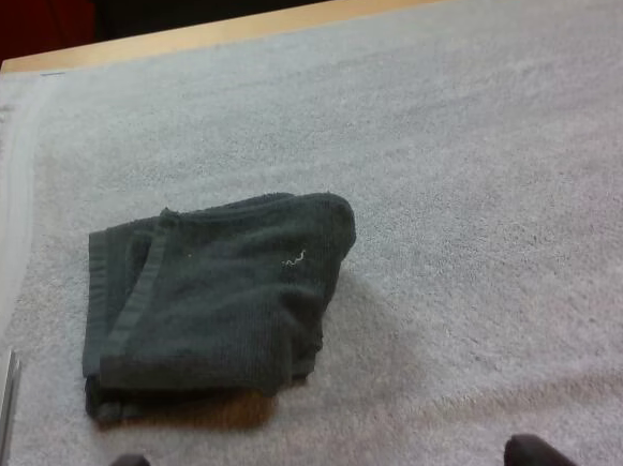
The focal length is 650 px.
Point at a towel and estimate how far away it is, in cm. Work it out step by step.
Pixel: (209, 300)
Opposite edges: (87, 323), (333, 288)
Size in pixels = √((333 - 87)² + (323 - 288)²) = 248 px
Actual size ≈ 17.2 cm
Depth = focal length × actual size / size in pixels = 650 × 17.2 / 248 = 45.1 cm
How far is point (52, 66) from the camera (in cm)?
71.1
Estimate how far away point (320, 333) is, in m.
0.425
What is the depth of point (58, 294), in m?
0.488
